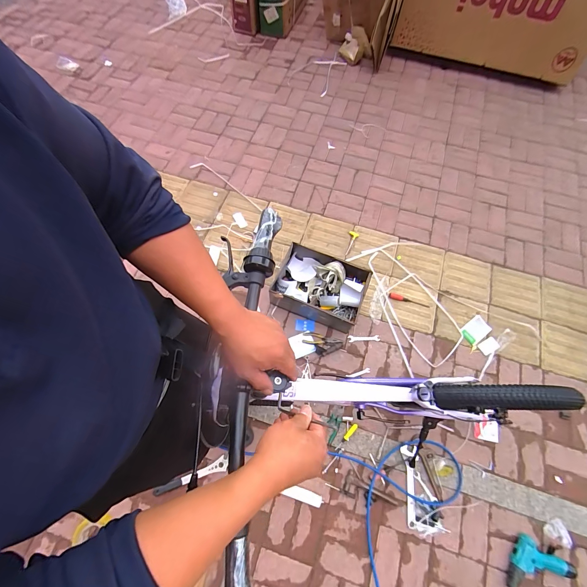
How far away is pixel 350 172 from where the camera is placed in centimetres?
178.0

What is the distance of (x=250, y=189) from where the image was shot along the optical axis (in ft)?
5.66

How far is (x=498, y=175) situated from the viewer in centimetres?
185.2

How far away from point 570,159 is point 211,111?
239.2cm

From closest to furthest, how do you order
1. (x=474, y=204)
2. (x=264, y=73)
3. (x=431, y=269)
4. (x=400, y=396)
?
(x=400, y=396), (x=431, y=269), (x=474, y=204), (x=264, y=73)

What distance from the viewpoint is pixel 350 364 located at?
134.7 cm

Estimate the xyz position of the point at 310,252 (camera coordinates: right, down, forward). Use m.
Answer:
(0.077, -0.188, 1.357)

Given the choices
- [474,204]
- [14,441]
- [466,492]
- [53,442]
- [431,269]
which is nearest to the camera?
[14,441]

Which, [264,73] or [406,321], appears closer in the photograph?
[406,321]

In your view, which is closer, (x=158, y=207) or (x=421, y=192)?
(x=158, y=207)

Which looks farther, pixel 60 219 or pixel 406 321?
pixel 406 321

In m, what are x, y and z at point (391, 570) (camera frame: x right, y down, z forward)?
(0.351, 0.994, 1.066)

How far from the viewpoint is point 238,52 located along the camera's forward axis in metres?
2.28

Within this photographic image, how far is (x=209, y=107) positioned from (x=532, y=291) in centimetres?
226.6

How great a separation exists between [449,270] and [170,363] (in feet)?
5.11

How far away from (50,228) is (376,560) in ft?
4.62

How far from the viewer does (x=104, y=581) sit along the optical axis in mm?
253

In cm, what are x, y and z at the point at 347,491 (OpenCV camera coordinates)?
(21.0, 77.4, 116.0)

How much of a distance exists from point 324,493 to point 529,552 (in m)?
0.75

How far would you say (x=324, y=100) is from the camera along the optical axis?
6.526 feet

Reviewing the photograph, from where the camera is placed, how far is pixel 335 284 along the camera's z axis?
1.38 meters

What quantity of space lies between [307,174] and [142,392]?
5.454 ft

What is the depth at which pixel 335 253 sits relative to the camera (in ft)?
5.15
